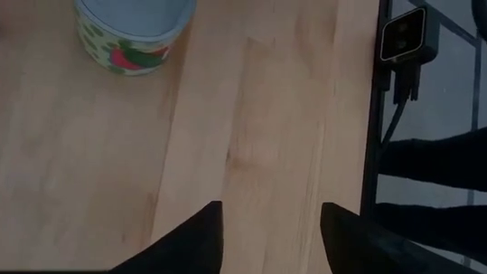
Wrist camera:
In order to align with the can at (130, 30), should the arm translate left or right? Left
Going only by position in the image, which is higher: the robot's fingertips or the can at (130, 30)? The can at (130, 30)
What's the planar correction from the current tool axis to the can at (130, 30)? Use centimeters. Left 7.4 centimeters and up 7.0 centimeters
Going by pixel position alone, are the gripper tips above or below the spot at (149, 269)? Above
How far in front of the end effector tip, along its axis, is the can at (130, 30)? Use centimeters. 7.3 centimeters
